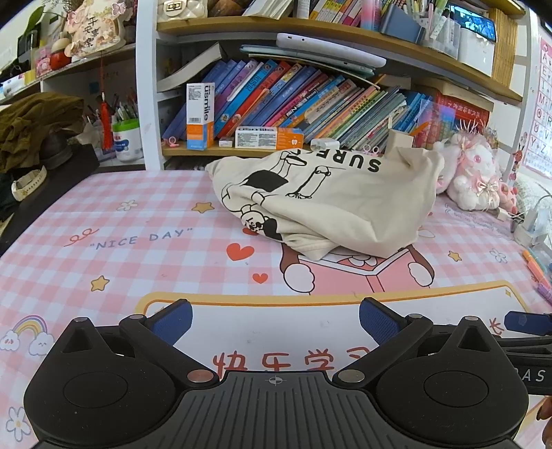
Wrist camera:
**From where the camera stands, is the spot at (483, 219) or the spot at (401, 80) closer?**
Should be the spot at (483, 219).

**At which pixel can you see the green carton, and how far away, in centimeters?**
The camera can't see the green carton from here.

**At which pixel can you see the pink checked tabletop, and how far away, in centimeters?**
(145, 242), 30.9 cm

